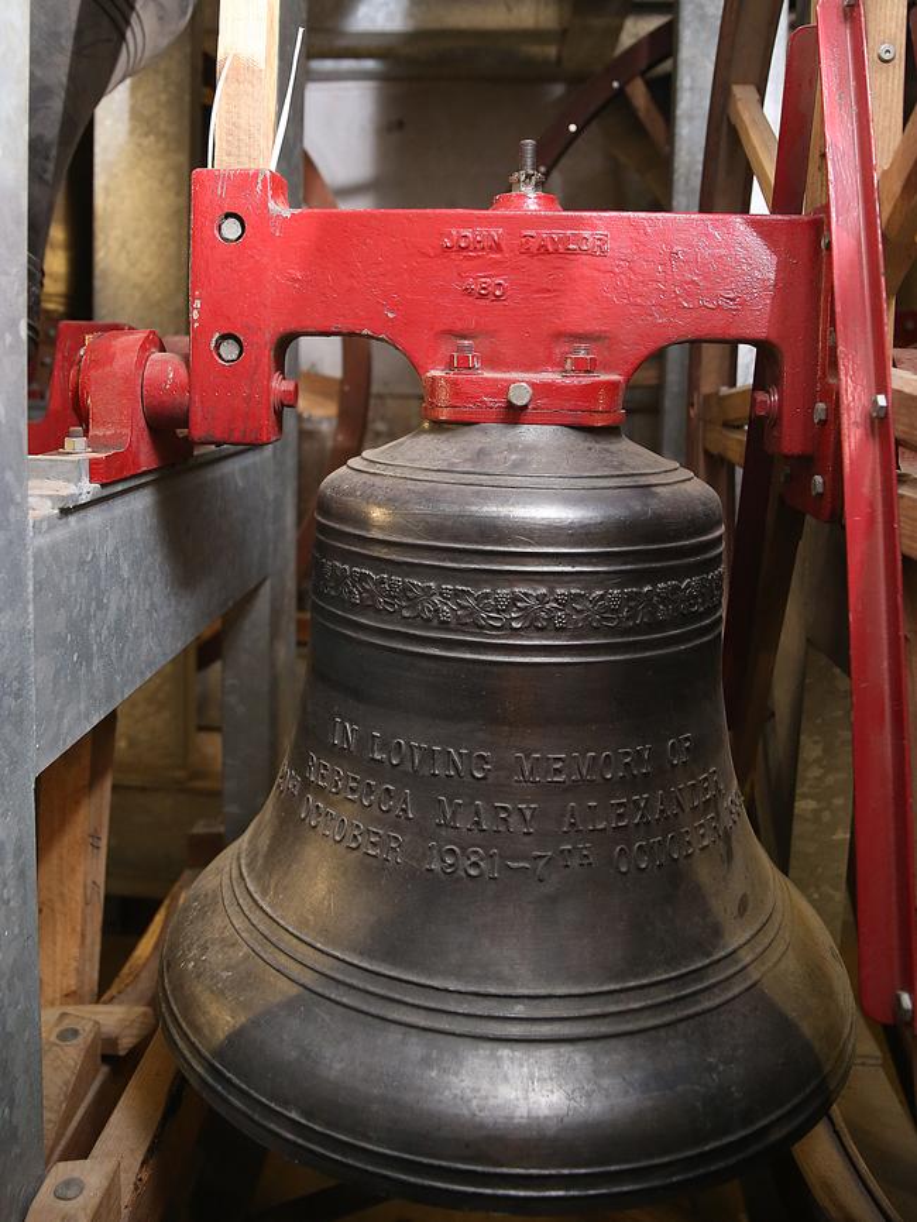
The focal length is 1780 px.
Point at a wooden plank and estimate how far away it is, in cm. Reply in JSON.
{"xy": [74, 864], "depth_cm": 216.8}
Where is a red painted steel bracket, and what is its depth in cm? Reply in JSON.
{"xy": [488, 299], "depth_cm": 157.1}
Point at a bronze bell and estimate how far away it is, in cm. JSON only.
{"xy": [511, 853], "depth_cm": 152.6}
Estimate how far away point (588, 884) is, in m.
1.531
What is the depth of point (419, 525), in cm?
152.1
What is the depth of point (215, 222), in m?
1.600
